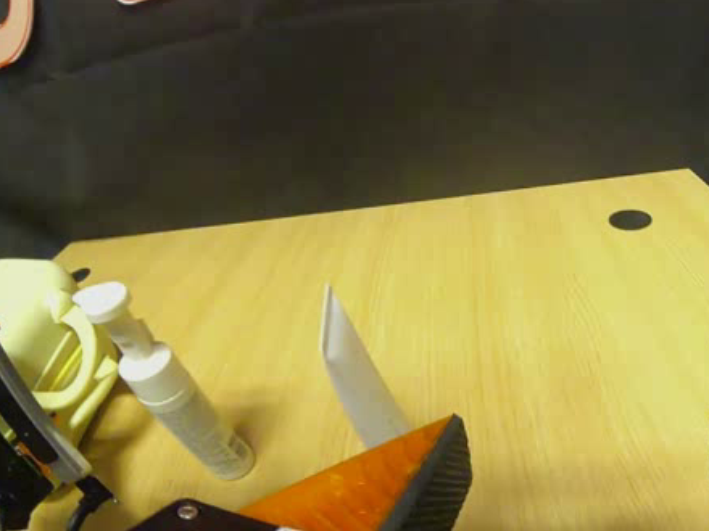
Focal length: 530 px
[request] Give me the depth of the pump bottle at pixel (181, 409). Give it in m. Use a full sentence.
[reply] In camera coordinates, the pump bottle at pixel (181, 409) has a depth of 0.333 m.
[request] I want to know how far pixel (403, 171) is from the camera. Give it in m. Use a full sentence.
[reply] Measured from the camera, pixel (403, 171) is 0.671 m away.
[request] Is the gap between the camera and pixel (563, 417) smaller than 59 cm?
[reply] Yes
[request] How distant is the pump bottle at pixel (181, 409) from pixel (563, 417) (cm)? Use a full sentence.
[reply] Pixel (563, 417) and the pump bottle at pixel (181, 409) sit about 26.7 cm from each other.
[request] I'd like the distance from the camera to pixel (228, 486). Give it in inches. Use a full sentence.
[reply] Along the camera's viewing axis, pixel (228, 486) is 14.4 in out.
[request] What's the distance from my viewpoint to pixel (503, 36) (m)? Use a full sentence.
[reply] The camera sees pixel (503, 36) at a depth of 0.525 m.
